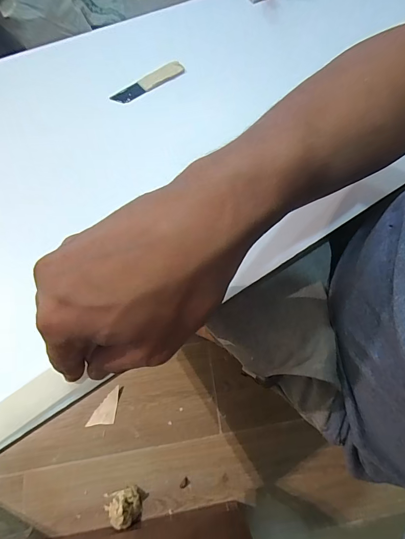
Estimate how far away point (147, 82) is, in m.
0.370
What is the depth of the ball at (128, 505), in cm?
61.8
